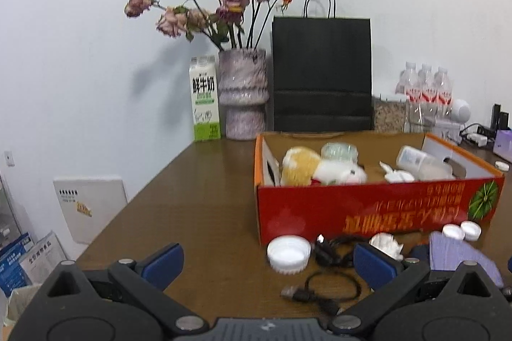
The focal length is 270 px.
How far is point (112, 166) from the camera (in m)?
0.888
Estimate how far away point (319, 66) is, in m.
0.624
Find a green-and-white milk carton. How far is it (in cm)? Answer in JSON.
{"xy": [206, 98], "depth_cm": 68.3}
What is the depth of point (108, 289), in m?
0.079
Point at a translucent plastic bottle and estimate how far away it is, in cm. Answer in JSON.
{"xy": [424, 163], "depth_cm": 36.8}
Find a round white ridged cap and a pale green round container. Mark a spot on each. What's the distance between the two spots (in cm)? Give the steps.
Round white ridged cap: at (289, 254), depth ~ 24.2 cm
Pale green round container: at (339, 150), depth ~ 40.5 cm
Gap across the image ~ 14.6 cm
Depth gap = 40.5 - 24.2 = 16.3 cm
Straight-line distance = sqrt(gap across the image**2 + depth gap**2) = sqrt(14.6**2 + 16.3**2) = 21.9 cm
